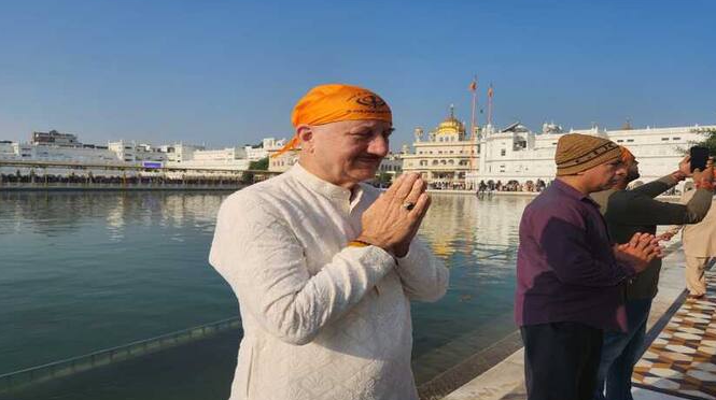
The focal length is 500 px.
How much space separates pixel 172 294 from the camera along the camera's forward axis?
6.53 m

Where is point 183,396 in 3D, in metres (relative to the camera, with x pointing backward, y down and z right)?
(-3.44, 1.34, -1.19)

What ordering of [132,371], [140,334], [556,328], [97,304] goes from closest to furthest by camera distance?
1. [556,328]
2. [132,371]
3. [140,334]
4. [97,304]

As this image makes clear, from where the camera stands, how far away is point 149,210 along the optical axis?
2227 cm

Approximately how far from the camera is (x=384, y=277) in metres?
1.22

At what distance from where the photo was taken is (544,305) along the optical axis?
2.02 metres

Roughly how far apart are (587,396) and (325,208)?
1573 millimetres

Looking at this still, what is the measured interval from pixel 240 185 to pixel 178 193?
11839 mm

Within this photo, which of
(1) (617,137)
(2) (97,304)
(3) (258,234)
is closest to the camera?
(3) (258,234)

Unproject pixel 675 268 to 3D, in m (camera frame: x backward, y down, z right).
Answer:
(-7.72, 1.07, 4.95)

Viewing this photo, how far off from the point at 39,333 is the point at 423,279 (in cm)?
492

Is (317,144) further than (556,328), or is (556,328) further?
(556,328)

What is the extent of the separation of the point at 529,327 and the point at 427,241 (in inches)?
392

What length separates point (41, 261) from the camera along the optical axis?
28.9 feet

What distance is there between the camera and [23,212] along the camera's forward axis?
19.4 metres

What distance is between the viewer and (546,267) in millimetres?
2046

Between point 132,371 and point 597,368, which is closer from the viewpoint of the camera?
point 597,368

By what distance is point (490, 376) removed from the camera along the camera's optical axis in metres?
3.28

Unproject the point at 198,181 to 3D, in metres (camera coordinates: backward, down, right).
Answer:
(-55.18, -2.06, -17.42)

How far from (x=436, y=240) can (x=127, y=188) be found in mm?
40301

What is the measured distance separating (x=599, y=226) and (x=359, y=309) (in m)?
1.37

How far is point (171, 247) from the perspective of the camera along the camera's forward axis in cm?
1082
